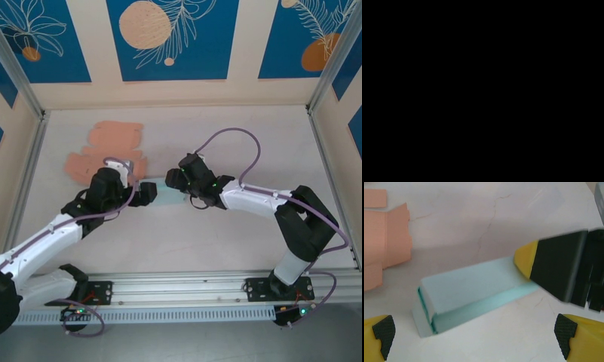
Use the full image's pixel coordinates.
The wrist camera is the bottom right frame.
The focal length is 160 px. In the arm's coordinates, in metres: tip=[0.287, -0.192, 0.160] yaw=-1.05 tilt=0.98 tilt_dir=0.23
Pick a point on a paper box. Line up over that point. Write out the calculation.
Paper box: pixel (472, 296)
Going straight down, the gripper lands at: (453, 329)
Gap right in the picture: about 0.011 m
Gap up in the picture: about 0.025 m
Picture right, in the arm's axes = (cos(yaw), sin(yaw)) = (cos(-1.05), sin(-1.05)) = (0.498, -0.867)
Picture up, in the arm's axes = (-sin(yaw), cos(yaw)) = (0.867, 0.498)
Move = gap right * picture right + gap up * picture up = 0.011 * (0.498, -0.867) + 0.025 * (0.867, 0.498) = (0.027, 0.003) m
Goal = tip + move = (0.287, -0.192) + (0.027, 0.003) = (0.314, -0.189) m
Distance to move = sqrt(0.027^2 + 0.003^2) = 0.027 m
Lined up before moving (within 0.02 m)? 0.027 >= 0.02, so no
